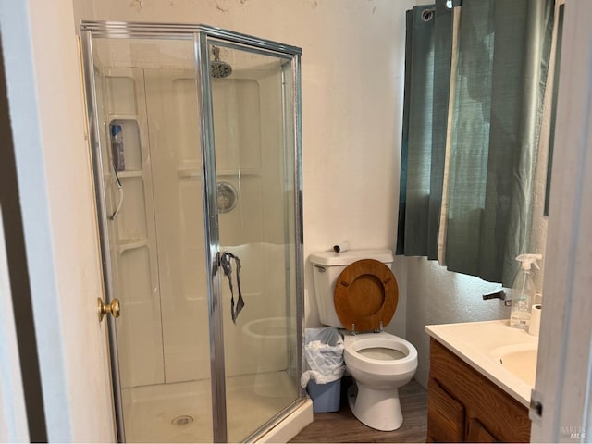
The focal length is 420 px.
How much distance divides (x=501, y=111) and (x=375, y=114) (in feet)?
3.14

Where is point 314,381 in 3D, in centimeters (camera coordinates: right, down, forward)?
(10, 91, 239)

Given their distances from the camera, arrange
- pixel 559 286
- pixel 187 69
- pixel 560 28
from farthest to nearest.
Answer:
pixel 187 69, pixel 560 28, pixel 559 286

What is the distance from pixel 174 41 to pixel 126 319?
139 cm

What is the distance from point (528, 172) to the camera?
68.1 inches

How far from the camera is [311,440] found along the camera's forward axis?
220 centimetres

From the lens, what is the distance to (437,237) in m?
2.31

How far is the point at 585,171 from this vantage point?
58cm

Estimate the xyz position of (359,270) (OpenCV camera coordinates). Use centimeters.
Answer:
(37, 29, 247)

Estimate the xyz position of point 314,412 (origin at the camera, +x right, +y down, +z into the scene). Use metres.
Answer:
(0.11, 1.10, 2.43)

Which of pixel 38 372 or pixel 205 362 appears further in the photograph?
pixel 205 362

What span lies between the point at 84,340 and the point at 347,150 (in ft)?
6.92

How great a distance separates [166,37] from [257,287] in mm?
1326

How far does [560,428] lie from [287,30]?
7.72ft

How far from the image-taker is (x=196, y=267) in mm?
2361

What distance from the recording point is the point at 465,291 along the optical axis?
2.26 m

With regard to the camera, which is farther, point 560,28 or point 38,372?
point 560,28

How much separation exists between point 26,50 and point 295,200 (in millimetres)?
1792

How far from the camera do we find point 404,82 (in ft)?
8.39

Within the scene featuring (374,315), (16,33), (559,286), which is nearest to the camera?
(16,33)

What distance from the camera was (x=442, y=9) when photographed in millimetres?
2199

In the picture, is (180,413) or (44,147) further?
(180,413)

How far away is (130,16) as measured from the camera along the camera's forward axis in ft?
7.37
